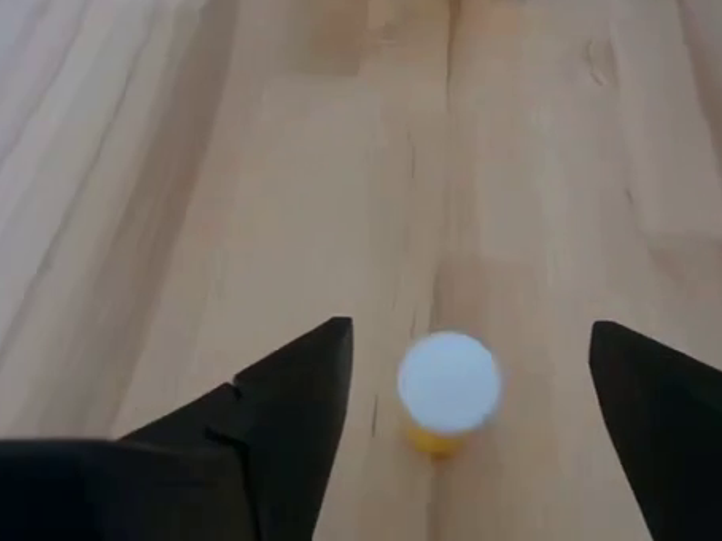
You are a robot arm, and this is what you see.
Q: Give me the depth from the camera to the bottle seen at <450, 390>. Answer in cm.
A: Approximately 13.0 cm.
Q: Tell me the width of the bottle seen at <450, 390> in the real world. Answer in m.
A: Approximately 0.026 m.
